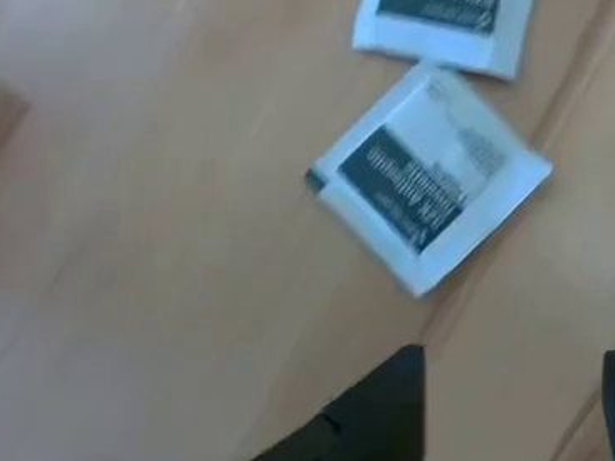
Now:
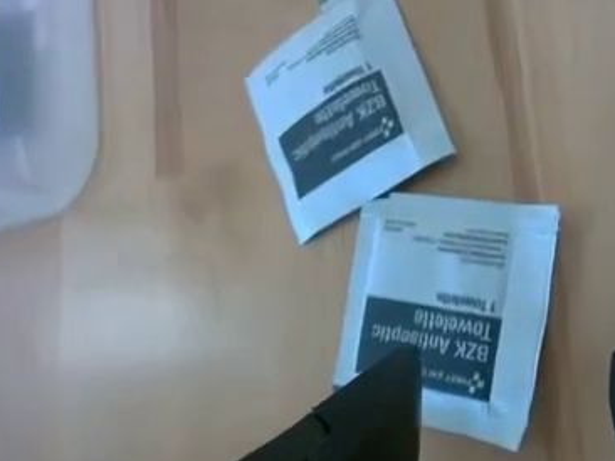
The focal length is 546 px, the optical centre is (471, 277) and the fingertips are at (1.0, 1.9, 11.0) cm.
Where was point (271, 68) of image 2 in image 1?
out of view
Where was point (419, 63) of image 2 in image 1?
out of view
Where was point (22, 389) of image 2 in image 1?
out of view
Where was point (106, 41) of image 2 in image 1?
out of view
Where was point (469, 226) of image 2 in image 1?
[486, 135]
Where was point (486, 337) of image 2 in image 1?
[446, 214]
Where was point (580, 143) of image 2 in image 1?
[589, 140]
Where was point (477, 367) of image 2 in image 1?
[427, 229]
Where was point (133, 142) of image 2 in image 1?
out of view
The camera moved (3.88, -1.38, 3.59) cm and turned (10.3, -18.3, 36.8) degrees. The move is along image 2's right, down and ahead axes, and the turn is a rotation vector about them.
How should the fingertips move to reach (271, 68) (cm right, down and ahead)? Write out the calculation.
Match in image 1: out of view, so can't triangulate
Estimated depth ≈ 16.1 cm
Right of the camera = (x - centre x) × depth / focal length = (271 - 471) × 16.1 / 546 = -5.9 cm
Down from the camera = (y - centre y) × depth / focal length = (68 - 277) × 16.1 / 546 = -6.2 cm
From the fingertips = (right, down, depth) - fingertips = (-5.9, -6.2, 16.1) - (1.0, 1.9, 11.0) = (-6.9, -8.1, 5.1) cm
Is that point where the fingertips would close? no
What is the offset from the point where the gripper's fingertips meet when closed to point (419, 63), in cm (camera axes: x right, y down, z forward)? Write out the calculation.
Match in image 1: out of view, so can't triangulate
Estimated depth ≈ 14.4 cm
Right of the camera = (x - centre x) × depth / focal length = (419 - 471) × 14.4 / 546 = -1.4 cm
Down from the camera = (y - centre y) × depth / focal length = (63 - 277) × 14.4 / 546 = -5.6 cm
From the fingertips = (right, down, depth) - fingertips = (-1.4, -5.6, 14.4) - (1.0, 1.9, 11.0) = (-2.4, -7.5, 3.4) cm
Is that point where the fingertips would close? no
